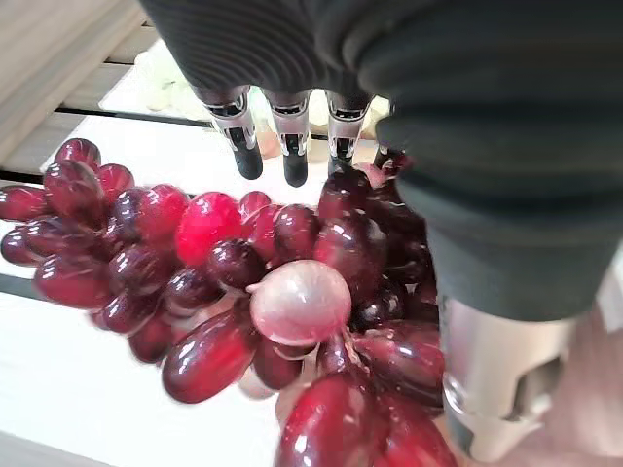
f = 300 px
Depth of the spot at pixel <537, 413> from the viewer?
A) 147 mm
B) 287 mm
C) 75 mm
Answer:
C
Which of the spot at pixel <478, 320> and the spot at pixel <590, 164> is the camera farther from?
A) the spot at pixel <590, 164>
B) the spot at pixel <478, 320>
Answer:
B
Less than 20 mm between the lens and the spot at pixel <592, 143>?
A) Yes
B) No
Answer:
B
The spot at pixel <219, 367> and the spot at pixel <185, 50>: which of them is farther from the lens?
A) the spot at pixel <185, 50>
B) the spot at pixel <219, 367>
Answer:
B
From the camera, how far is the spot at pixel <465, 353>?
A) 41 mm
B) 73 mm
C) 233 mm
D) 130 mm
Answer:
B
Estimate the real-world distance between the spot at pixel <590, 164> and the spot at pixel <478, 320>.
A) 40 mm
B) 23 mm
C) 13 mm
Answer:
A
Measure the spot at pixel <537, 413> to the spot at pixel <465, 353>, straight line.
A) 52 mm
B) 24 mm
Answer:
B
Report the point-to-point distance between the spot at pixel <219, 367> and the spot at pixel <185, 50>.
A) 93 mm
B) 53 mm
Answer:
A
